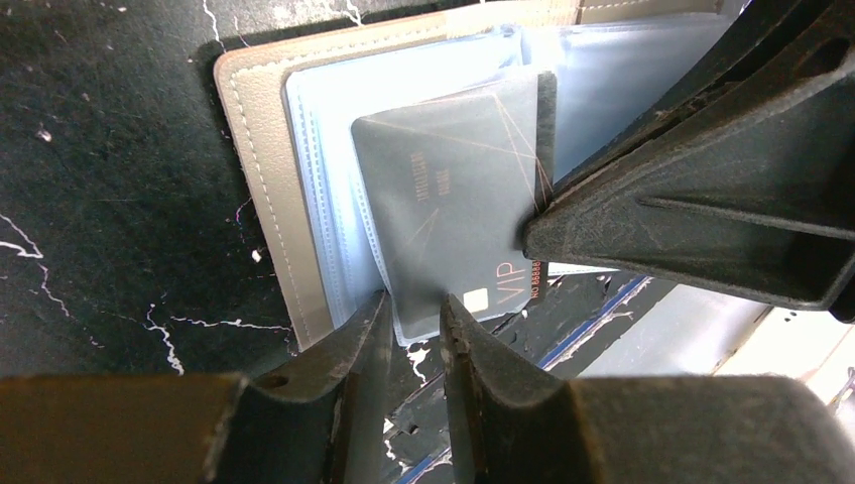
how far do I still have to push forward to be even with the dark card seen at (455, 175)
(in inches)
Approx. 0.5 in.
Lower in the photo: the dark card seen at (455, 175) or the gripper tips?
The gripper tips.
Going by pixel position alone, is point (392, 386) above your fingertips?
No.
